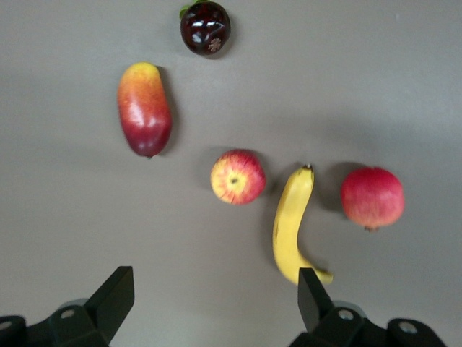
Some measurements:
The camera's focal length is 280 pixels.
Q1. How much left-right adjustment before the fingers are lined up with the long banana in centimetres? Reply in plain English.
A1. Laterally, the long banana lies away from the gripper tips by 9.7cm right.

Q2. tcp to the apple @ (238, 178) along the approach axis, how far
Answer in centimetres. Reply in plain English.
A2. The along-axis distance from the fingertips to the apple @ (238, 178) works out to 19.2cm.

Q3. how do i move the hand so it points straight at the pink-red fruit @ (371, 191), left/right and up/down
Answer in centimetres. Reply in plain English.
A3. Before approaching the pink-red fruit @ (371, 191), the arm must first move 17.7cm right and 2.9cm up.

Q4. How far to the side of the end effector does the apple @ (238, 178) lie in centimetres? Reply in plain English.
A4. The left-right offset of the apple @ (238, 178) with respect to the end effector is 1.7cm right.

Q5. How far off is the long banana from whoever took this picture in centimetres? Reply in plain English.
A5. The long banana sits 37.9cm from the camera.

